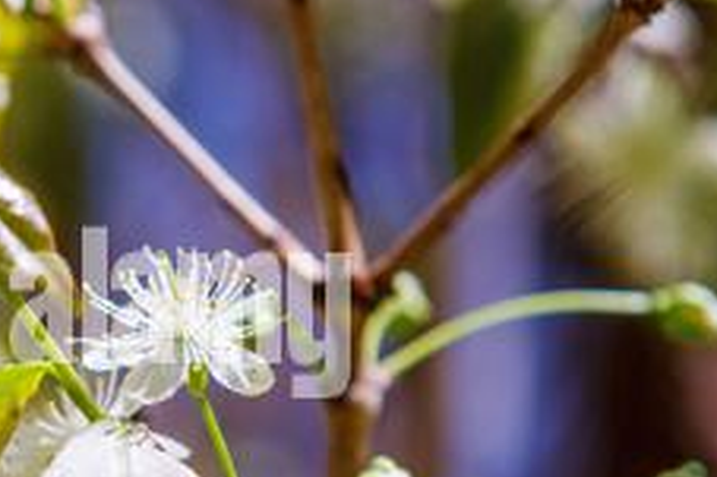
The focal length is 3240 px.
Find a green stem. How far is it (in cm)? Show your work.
Location: (516, 314)
Opposite edges: (383, 361), (649, 295)
Span in the image = √((649 − 383)² + (361 − 295)²) = 274 px
True span ≈ 2.4 cm
Depth = focal length × true span ÷ span in the image = 3240 × 2.4 ÷ 274 = 28.4 cm
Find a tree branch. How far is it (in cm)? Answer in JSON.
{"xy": [529, 124], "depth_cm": 27.5}
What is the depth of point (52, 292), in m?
0.250
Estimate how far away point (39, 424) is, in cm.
25.5
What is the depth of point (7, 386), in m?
0.244
